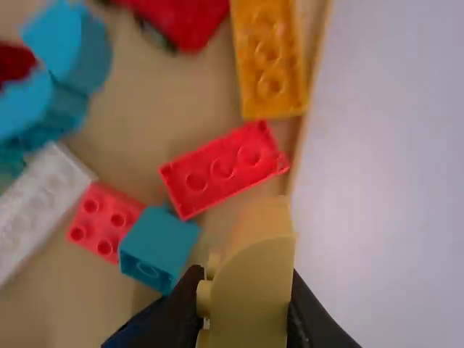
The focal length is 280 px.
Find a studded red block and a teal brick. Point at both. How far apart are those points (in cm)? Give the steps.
Studded red block: pixel (18, 61), depth ≈ 15.4 cm
Teal brick: pixel (155, 249), depth ≈ 13.9 cm
Gap across the image ≈ 12.8 cm
Depth gap = 15.4 − 13.9 = 1.5 cm
Total distance = √(gap across the image² + depth gap²) = √(12.8² + 1.5²) = 12.9 cm
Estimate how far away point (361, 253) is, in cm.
16.5
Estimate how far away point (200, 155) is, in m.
0.15
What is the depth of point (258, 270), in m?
0.07
